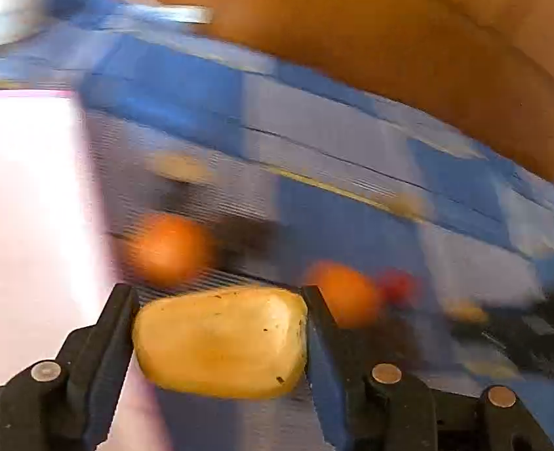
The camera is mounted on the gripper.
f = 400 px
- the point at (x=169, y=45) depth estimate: 39.1 centimetres.
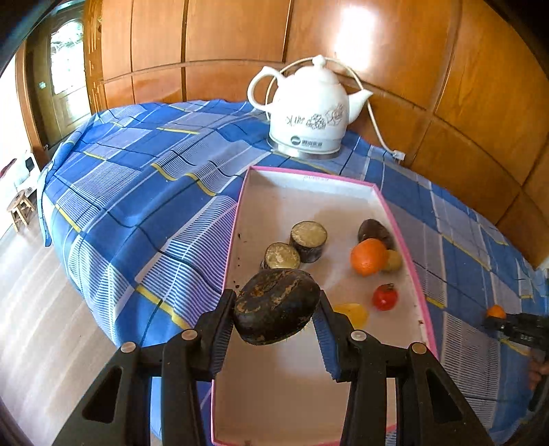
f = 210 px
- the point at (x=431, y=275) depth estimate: 22.8 centimetres.
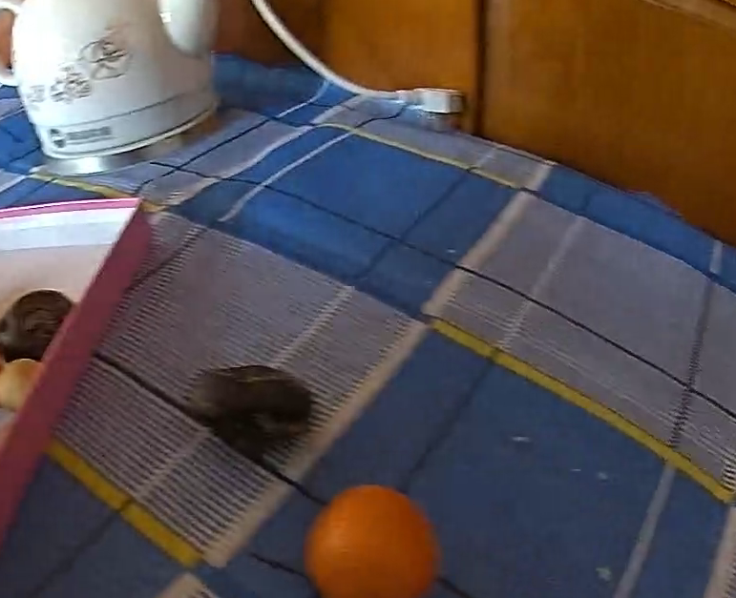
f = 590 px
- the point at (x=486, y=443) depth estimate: 23.2 centimetres.
